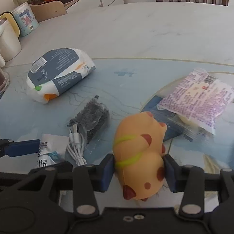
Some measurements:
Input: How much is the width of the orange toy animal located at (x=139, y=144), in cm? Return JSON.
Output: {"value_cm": 3.8}
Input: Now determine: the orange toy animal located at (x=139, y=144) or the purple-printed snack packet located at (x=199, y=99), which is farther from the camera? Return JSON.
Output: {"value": "purple-printed snack packet"}
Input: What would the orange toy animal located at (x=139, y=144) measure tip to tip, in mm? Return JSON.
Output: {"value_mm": 69}
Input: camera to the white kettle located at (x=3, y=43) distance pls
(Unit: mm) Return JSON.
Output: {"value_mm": 404}
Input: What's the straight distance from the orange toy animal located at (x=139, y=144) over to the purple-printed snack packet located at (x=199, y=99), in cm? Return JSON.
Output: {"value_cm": 8.8}
